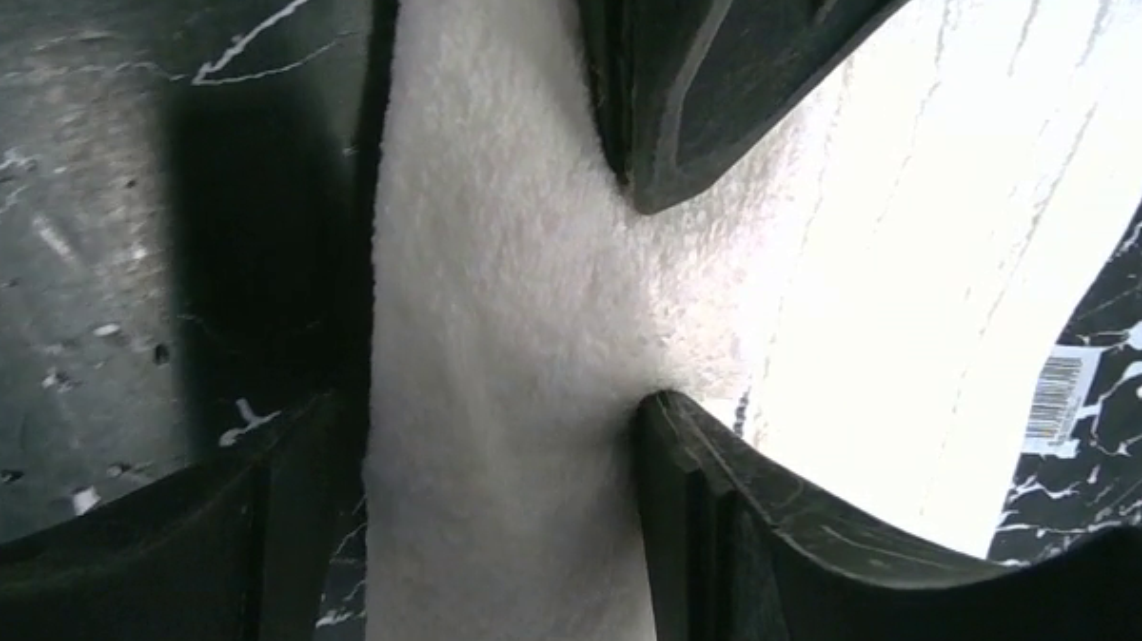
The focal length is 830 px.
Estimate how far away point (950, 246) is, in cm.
16.3
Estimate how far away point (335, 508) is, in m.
0.139
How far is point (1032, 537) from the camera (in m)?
0.225
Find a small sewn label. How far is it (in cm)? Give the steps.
Pixel: (1070, 364)
Edge pixels: (1044, 452), (1074, 348)
Size in pixels = √((1074 − 1044)² + (452 − 348)²) = 108 px
Real size ≈ 2.9 cm
Distance from the camera = focal length × real size ÷ size in pixels = 830 × 2.9 ÷ 108 = 22.3 cm
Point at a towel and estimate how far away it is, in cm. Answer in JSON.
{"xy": [566, 303], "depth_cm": 13.7}
